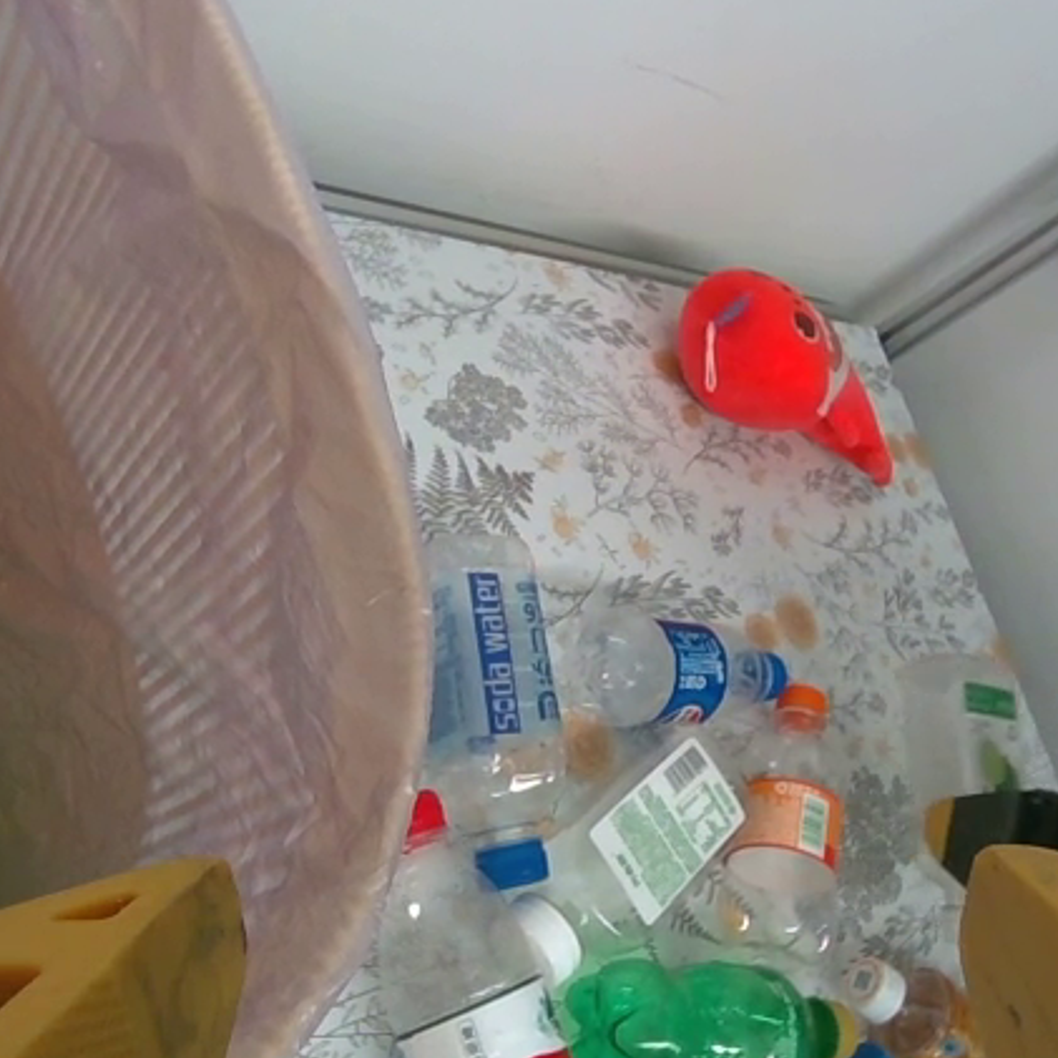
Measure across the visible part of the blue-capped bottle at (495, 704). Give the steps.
Actual size ≈ 15.0 cm
Endpoints: (495, 536), (495, 855)
Apparent size = 855 − 536 = 319 px
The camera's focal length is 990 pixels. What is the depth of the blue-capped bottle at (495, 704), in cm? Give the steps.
Distance = focal length × actual size / apparent size = 990 × 15.0 / 319 = 46.6 cm
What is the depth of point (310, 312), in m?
0.157
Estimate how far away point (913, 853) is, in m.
0.655
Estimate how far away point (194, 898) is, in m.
0.085
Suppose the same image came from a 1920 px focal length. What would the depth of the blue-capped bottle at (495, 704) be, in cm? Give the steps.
Distance = focal length × actual size / apparent size = 1920 × 15.0 / 319 = 90.3 cm
